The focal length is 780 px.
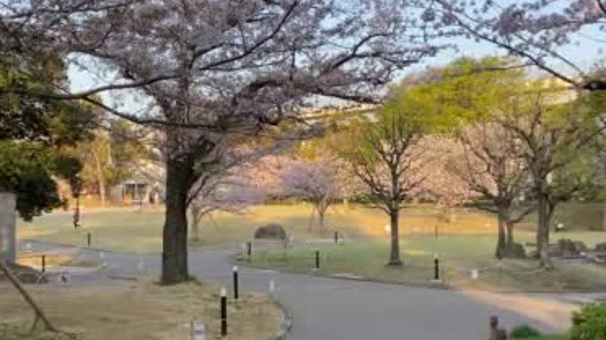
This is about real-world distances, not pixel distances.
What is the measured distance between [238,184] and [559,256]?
19.0m

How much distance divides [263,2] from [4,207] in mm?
17610

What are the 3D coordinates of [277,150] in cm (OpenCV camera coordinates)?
(-75, -57, 2284)

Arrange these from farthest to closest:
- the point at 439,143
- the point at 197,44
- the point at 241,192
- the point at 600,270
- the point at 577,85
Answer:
the point at 241,192 > the point at 439,143 > the point at 600,270 > the point at 197,44 > the point at 577,85

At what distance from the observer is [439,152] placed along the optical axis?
3452 centimetres

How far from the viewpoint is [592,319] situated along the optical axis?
5590mm

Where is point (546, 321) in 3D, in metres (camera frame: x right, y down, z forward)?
(5.19, 3.23, 16.67)

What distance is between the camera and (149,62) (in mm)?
10523

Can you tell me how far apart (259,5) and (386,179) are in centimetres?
2143

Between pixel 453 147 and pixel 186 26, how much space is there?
950 inches

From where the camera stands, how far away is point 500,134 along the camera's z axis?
2882cm

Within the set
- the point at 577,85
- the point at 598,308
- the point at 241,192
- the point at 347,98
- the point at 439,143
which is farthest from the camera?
the point at 241,192

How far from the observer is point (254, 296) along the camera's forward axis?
19.9 metres

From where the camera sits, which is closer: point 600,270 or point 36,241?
point 600,270

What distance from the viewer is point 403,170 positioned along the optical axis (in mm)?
29627

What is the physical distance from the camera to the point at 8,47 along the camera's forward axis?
30.7 ft

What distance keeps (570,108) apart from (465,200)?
11098 mm

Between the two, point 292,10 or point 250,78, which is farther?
point 250,78

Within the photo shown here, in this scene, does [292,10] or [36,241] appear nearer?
[292,10]

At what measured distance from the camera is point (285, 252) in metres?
36.1

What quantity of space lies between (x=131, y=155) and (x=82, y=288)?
530 inches

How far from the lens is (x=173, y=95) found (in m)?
11.6

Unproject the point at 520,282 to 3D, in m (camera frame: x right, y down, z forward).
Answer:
(6.83, 3.53, 24.56)
